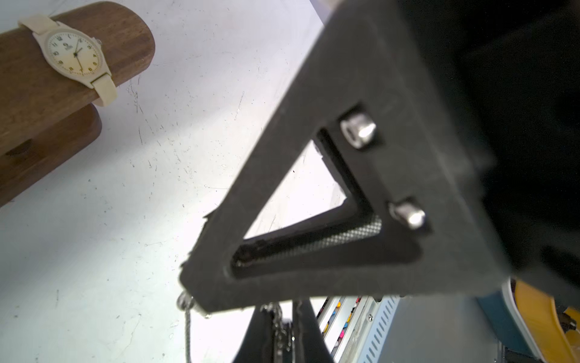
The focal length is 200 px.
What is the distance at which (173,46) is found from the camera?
11.16 inches

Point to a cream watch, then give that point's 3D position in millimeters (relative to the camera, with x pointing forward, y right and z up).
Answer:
[74, 54], at (145, -151, 83)

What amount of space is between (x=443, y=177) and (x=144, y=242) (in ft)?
0.839

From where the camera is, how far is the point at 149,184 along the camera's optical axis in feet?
0.747

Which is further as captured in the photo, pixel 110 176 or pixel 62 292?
pixel 110 176

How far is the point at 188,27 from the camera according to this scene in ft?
0.998

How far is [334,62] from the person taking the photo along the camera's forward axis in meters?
0.039

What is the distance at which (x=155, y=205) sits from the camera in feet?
0.741

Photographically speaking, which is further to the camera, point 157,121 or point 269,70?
point 269,70

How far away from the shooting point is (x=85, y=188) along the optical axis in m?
0.198

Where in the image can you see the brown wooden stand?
(38, 78)

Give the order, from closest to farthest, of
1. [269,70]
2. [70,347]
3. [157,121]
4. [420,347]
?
[70,347] → [157,121] → [269,70] → [420,347]

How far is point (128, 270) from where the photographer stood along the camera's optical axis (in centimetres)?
20.0

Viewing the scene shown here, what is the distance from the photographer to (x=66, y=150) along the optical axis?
18.7 cm

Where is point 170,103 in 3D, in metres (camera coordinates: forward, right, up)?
(0.262, -0.147, 0.091)

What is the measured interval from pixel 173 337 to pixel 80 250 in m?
0.118

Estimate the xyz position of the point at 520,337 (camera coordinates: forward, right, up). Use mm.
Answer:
(527, 611, -384)

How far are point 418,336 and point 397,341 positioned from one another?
74mm

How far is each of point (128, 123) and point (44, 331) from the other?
18.8cm
